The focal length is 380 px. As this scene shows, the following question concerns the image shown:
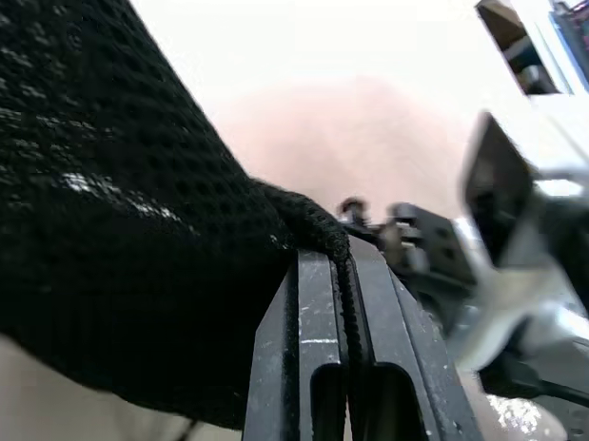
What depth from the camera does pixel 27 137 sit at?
0.067m

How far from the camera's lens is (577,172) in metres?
0.095

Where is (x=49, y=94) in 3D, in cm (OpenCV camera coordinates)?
(-4.5, -2.3, 6.9)

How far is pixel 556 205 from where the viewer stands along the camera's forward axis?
0.096 meters

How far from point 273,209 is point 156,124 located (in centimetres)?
2.9

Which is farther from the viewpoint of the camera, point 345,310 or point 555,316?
point 555,316

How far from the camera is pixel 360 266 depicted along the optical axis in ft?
0.244

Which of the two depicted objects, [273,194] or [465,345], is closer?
[273,194]

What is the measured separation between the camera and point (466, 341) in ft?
0.511

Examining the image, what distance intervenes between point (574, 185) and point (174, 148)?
3.79 inches

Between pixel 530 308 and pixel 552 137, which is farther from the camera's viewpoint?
pixel 530 308

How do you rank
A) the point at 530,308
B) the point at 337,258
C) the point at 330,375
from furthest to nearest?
the point at 530,308, the point at 337,258, the point at 330,375

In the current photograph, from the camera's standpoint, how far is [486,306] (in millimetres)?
149

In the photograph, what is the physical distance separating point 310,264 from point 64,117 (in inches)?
2.15

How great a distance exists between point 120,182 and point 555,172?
0.338ft

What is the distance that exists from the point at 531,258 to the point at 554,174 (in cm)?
2.6

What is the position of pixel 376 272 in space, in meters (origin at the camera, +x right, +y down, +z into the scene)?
(0.016, 0.010, 0.073)

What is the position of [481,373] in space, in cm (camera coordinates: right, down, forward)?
(8.1, 6.6, 16.2)

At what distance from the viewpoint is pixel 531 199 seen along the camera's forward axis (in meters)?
0.098

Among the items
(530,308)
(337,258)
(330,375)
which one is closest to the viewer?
(330,375)

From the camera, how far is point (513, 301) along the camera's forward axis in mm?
147

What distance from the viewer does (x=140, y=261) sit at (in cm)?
7.1
